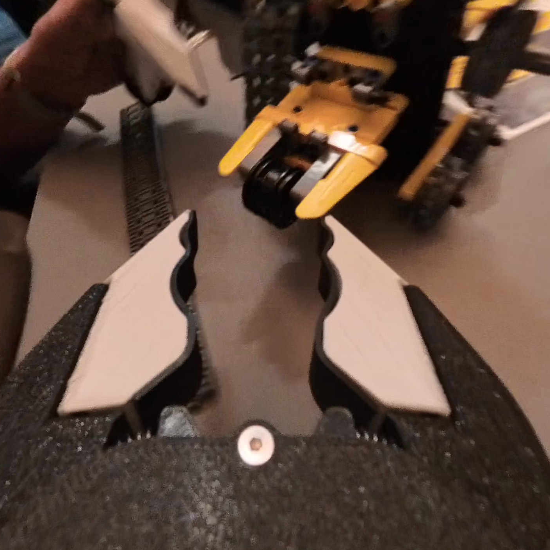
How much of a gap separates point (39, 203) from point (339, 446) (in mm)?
347

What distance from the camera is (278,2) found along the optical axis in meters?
0.134

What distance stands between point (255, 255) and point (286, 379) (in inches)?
3.13

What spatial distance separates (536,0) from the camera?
244 mm

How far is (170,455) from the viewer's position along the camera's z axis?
0.174 feet

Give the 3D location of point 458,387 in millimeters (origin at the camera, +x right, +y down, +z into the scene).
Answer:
(37, 23, 69)

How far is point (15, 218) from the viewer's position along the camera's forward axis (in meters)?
0.278

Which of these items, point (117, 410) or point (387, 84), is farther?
point (387, 84)

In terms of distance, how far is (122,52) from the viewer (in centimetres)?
21.7

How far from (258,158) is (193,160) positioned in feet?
0.463

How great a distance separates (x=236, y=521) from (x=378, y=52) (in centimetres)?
17.2

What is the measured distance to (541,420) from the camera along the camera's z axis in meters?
0.145

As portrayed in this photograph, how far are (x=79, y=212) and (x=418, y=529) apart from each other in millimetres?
309

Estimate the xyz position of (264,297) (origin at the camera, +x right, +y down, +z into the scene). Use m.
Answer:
(-0.008, 0.013, 0.196)

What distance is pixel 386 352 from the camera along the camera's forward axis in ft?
0.247

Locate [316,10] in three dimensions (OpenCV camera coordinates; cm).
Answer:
(1.8, -12.0, 13.1)

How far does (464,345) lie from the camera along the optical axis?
0.078 metres

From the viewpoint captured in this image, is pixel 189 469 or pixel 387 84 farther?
pixel 387 84

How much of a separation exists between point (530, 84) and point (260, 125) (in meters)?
0.204

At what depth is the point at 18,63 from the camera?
8.88 inches

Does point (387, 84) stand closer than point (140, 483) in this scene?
No
